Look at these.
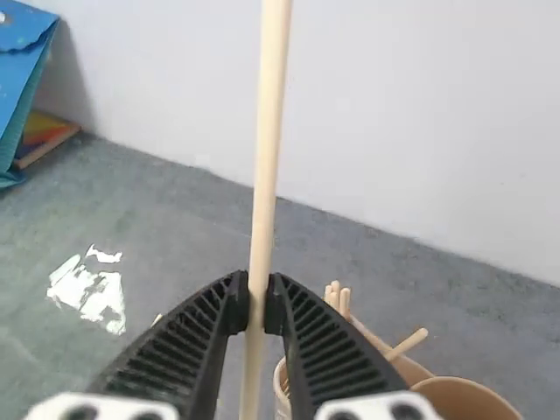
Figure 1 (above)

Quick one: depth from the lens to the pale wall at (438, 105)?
The depth is 44.1 centimetres.

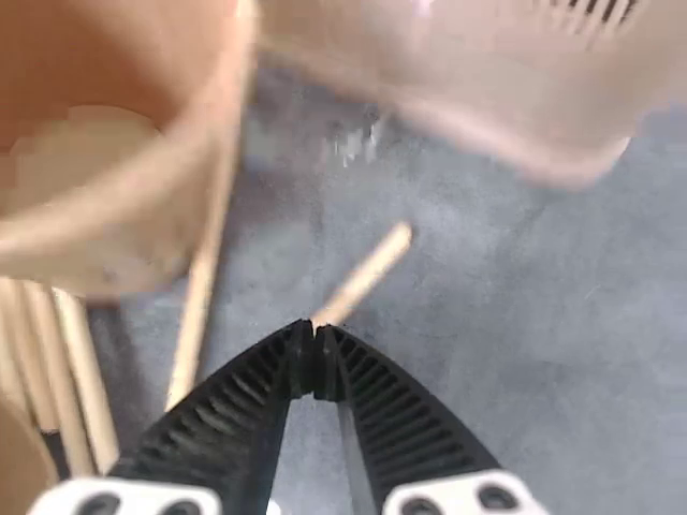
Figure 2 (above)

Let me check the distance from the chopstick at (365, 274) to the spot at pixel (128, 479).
They're about 8.5 centimetres apart.

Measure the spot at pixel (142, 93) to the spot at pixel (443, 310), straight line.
They're about 11.7 centimetres apart.

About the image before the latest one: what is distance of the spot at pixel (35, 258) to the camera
Depth: 48.4 centimetres.

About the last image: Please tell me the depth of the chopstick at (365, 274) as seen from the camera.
It's roughly 14.6 centimetres from the lens.

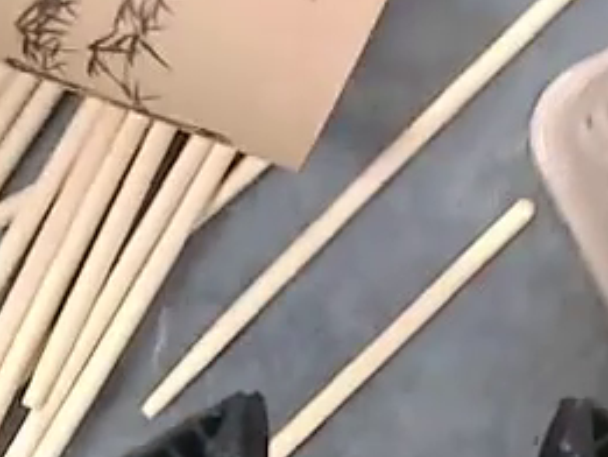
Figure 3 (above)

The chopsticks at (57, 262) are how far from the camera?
Around 25.6 centimetres.

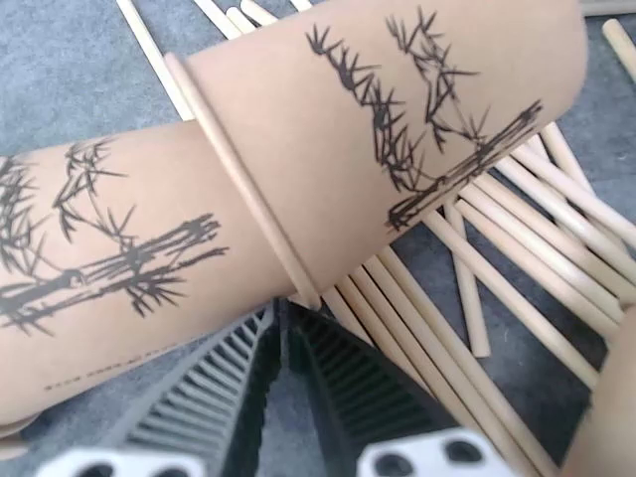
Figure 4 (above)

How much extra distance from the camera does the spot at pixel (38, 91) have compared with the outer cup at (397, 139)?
8.7 centimetres.

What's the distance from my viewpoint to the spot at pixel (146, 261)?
9.5 centimetres or so.

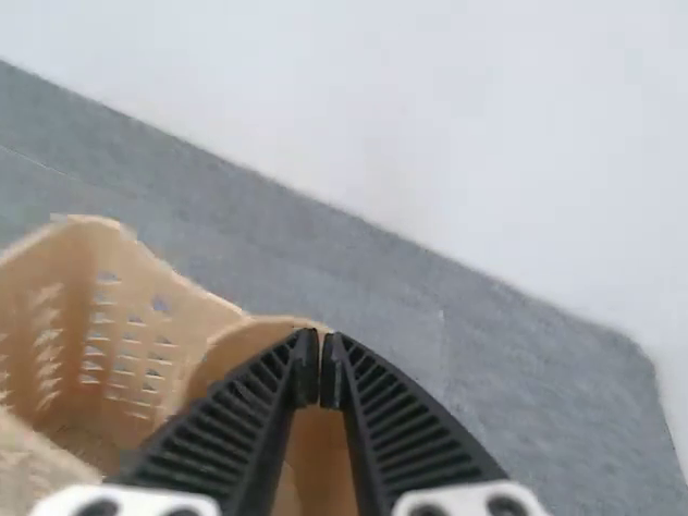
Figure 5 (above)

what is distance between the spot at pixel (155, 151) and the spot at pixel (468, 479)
They're about 42.2 centimetres apart.

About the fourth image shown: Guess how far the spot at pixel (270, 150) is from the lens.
I'd estimate 9.4 centimetres.

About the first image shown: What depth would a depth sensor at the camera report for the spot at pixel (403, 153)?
Roughly 49.4 centimetres from the viewpoint.

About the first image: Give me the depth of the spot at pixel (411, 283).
That's 48.9 centimetres.

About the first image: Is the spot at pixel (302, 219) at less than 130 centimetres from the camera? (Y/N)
Y

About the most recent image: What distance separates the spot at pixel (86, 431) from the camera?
28.4 centimetres from the camera.

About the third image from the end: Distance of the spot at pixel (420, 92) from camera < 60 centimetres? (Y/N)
Y

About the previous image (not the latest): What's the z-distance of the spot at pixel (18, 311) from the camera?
I'd say 9.4 centimetres.

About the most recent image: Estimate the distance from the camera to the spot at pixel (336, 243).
Roughly 47.0 centimetres.

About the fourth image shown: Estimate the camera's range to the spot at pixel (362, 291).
Approximately 15.1 centimetres.

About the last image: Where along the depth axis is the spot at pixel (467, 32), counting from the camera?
The depth is 38.6 centimetres.

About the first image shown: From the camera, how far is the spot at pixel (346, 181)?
The spot at pixel (346, 181) sits about 55.3 centimetres away.

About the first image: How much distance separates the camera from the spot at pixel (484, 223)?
52.0 centimetres or so.

